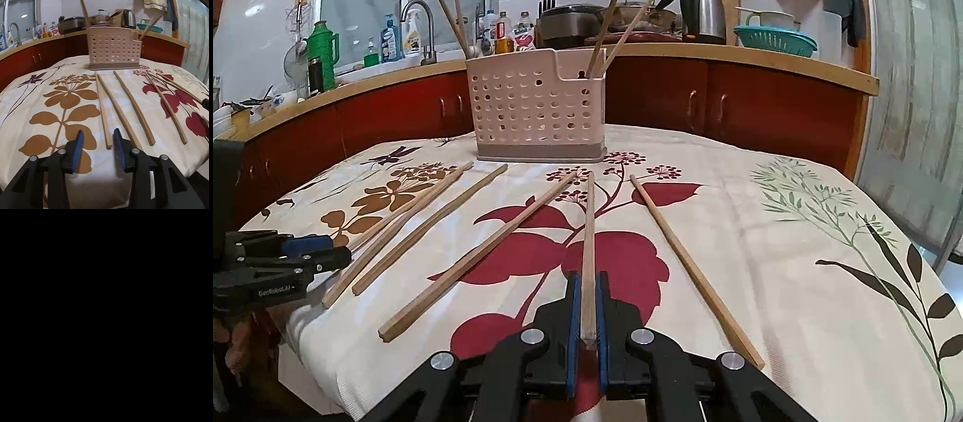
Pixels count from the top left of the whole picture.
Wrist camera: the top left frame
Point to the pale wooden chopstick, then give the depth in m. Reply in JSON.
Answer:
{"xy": [103, 111], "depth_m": 0.165}

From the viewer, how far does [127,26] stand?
0.67 meters

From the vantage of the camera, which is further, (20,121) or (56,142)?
(20,121)

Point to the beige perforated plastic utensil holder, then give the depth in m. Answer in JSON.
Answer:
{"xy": [113, 50], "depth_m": 0.281}

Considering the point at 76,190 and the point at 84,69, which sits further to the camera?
the point at 84,69

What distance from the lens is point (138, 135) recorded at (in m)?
0.13

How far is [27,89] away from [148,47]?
79.5 cm

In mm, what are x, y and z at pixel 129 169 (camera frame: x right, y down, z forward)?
(20, 50, 63)

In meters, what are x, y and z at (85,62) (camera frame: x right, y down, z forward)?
(-0.084, -0.195, 0.417)

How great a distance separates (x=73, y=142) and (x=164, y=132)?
12.9cm

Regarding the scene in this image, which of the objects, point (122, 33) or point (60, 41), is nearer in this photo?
point (122, 33)

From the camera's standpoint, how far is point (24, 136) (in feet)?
0.38

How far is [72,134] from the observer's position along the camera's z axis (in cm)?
13.0

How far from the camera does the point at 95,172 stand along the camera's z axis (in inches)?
3.53

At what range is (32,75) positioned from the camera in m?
0.34

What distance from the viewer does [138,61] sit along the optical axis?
326mm

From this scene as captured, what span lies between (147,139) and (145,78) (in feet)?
0.68

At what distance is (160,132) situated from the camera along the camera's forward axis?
12.9 cm

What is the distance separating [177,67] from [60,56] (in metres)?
1.01
